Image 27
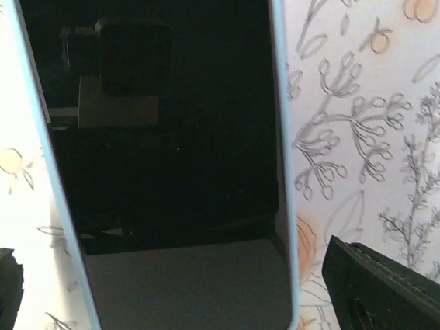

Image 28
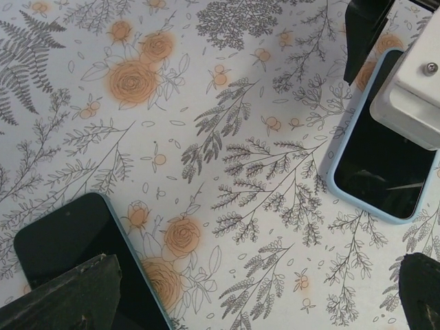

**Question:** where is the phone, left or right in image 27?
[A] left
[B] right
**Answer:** A

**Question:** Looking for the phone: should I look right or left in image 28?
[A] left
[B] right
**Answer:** B

